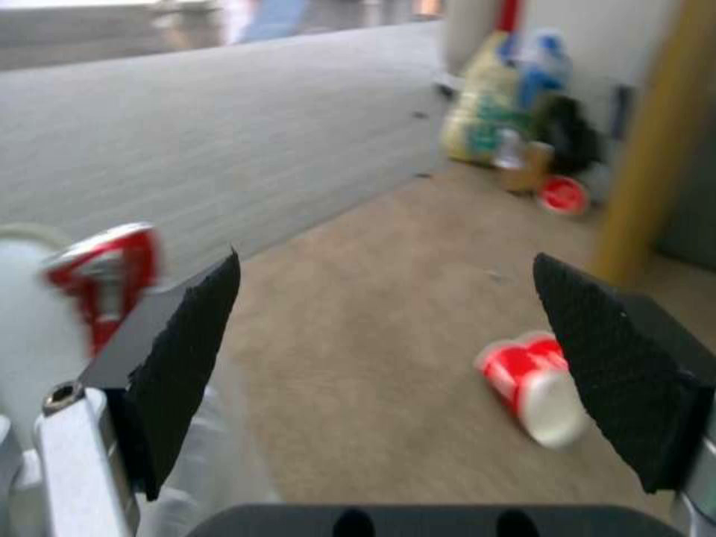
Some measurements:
> Is it the case that point (x=684, y=109) lies farther from the camera than point (x=130, y=128)? Answer yes or no.
No
> Say which is nearer to the lens: point (x=358, y=227) or point (x=498, y=468). Reply in plain English.
Looking at point (x=358, y=227) and point (x=498, y=468), what sits nearer the lens is point (x=498, y=468).
> What's the depth to point (x=499, y=298)? Reply in plain English.
The depth of point (x=499, y=298) is 74.2 cm.
> What's the depth to point (x=558, y=177)? Reply in plain English.
The z-distance from the camera to point (x=558, y=177) is 102.9 cm.
